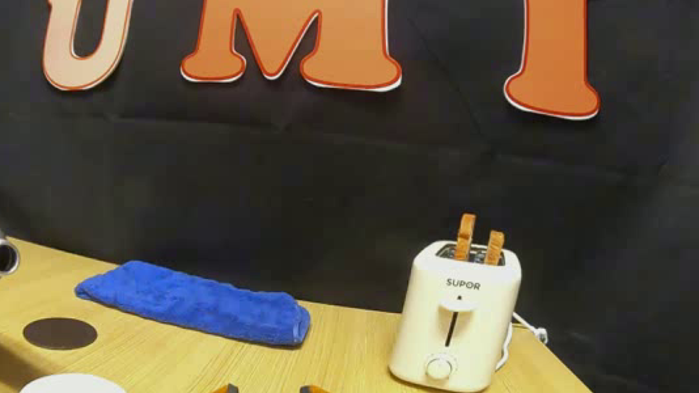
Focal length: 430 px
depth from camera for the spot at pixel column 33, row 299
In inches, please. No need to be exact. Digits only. 18
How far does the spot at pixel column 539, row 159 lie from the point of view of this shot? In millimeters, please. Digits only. 533
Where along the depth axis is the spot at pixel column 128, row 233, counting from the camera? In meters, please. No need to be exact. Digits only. 0.68
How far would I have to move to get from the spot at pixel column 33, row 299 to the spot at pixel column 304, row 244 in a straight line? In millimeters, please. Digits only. 432
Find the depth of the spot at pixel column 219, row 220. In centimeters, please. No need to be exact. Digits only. 66
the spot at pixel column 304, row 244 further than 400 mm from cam yes
